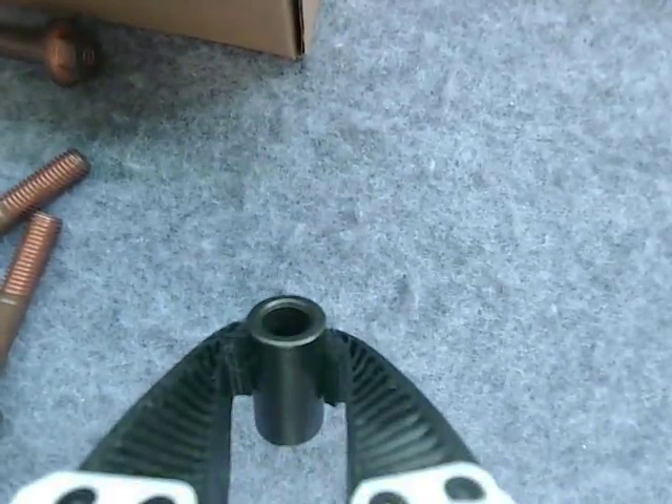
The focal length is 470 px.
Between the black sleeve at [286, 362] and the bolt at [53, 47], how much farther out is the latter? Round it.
4 cm.
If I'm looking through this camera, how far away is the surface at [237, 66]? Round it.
17 cm.
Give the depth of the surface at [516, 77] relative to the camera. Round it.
16 cm.
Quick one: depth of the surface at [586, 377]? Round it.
16 cm.
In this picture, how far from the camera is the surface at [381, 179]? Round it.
16 cm.
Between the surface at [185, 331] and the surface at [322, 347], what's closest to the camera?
The surface at [322, 347].
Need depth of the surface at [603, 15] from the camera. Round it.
17 cm.
